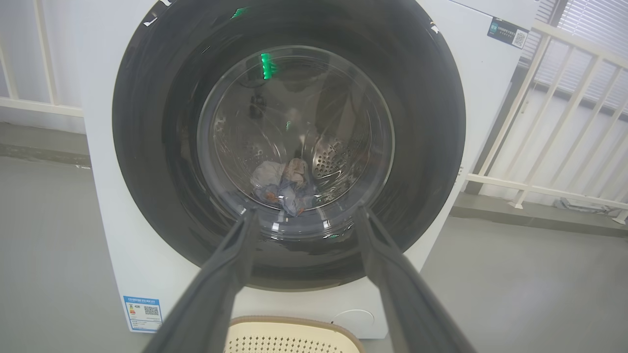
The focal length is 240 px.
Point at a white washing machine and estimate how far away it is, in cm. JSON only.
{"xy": [389, 59], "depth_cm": 30.0}
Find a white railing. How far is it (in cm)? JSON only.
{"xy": [524, 188], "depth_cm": 139.2}
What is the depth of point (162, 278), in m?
0.434
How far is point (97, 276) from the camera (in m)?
0.615
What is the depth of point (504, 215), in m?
1.333
